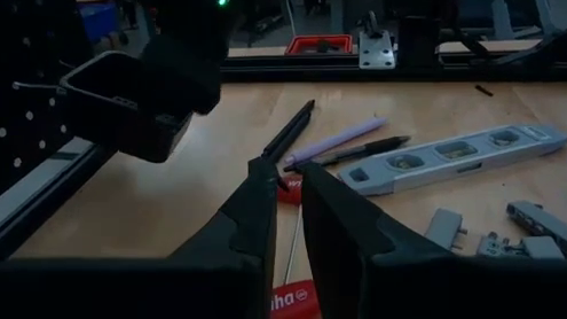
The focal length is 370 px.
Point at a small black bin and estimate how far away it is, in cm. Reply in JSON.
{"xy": [121, 114], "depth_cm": 31.9}
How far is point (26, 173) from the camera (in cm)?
35.6
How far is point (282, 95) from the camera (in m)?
0.547
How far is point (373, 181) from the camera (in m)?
0.327
